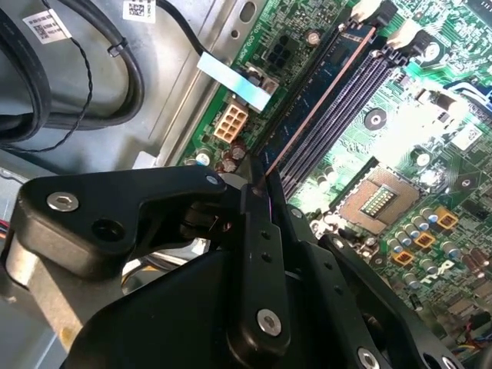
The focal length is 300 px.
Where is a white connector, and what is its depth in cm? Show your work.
Location: (231, 124)
Opposite edges: (221, 139), (241, 105)
Apparent size = √((241 − 221)² + (139 − 105)²) = 39 px
Actual size ≈ 2.0 cm
Distance from the camera = focal length × actual size ÷ apparent size = 300 × 2.0 ÷ 39 = 15.4 cm
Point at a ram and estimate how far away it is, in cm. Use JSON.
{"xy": [315, 104], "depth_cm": 13.3}
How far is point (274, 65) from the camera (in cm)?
14.6
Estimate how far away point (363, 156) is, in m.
0.17
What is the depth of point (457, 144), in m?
0.17
